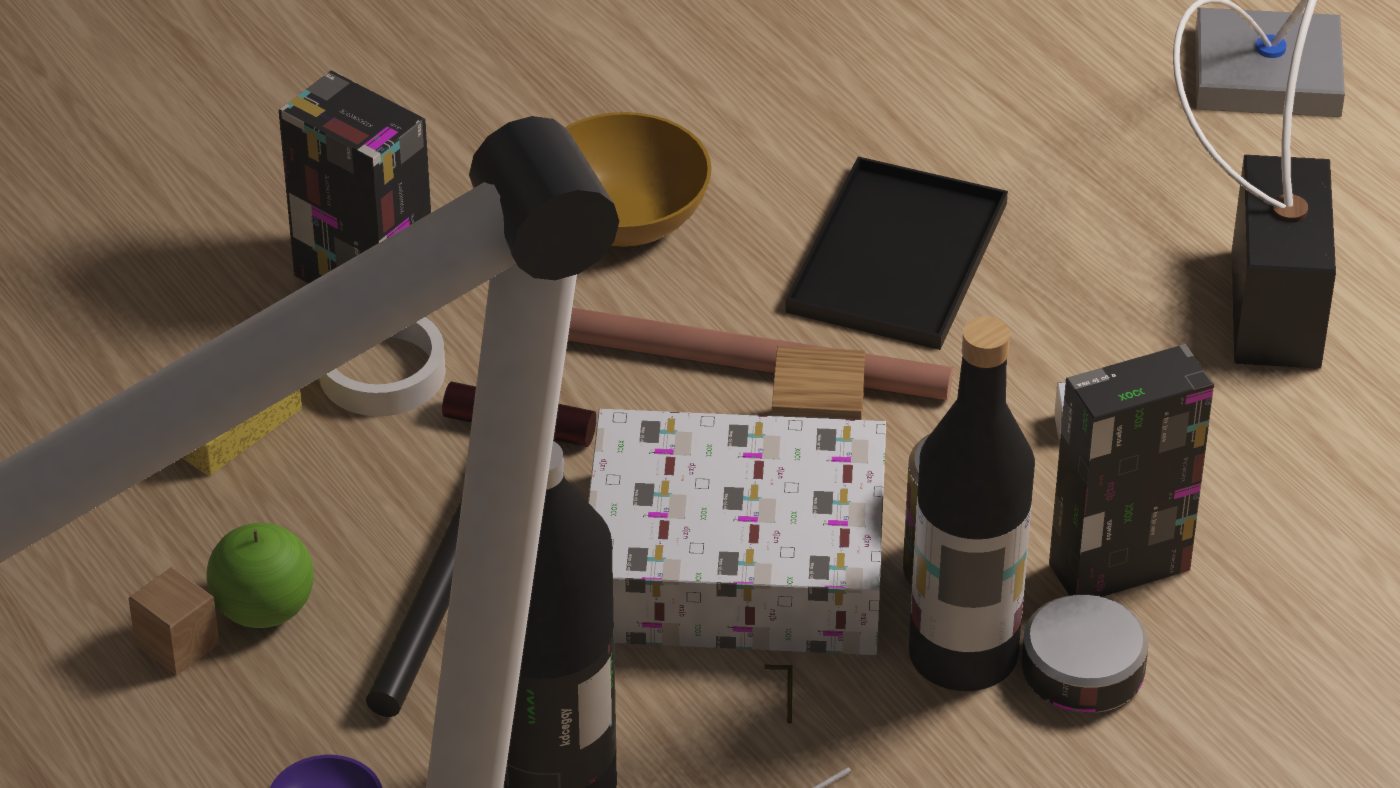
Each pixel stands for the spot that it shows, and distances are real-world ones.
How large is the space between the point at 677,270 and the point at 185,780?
606 mm

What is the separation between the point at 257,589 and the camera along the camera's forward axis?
2677mm

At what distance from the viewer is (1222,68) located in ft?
10.248

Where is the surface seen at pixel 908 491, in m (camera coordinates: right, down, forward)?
(0.144, 0.067, 2.699)

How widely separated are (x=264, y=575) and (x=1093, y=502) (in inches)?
22.38

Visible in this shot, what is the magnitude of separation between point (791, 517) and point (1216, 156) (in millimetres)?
438

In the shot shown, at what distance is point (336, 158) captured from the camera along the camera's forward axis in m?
2.859

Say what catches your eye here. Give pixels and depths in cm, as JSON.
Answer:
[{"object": "box", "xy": [349, 172], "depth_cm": 285.8}, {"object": "tray", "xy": [897, 252], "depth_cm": 300.1}]

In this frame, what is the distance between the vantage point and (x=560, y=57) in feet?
10.417

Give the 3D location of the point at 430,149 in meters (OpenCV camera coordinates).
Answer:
(-0.213, -0.193, 3.092)

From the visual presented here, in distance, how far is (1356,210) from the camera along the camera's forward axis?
304.1 cm

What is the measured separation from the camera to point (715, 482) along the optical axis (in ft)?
8.967

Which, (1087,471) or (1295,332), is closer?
(1087,471)

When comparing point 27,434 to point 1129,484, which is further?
point 27,434

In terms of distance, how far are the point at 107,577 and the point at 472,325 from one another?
35.9cm

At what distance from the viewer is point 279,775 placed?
2607 mm

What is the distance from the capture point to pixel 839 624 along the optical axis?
8.810 feet

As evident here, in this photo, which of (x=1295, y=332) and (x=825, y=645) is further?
(x=1295, y=332)
